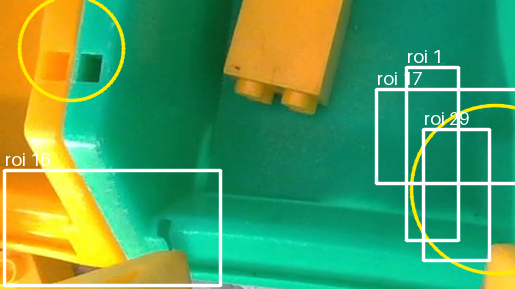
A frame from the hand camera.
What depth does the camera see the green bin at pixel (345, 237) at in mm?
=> 138 mm
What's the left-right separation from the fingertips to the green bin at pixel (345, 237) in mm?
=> right 3 mm
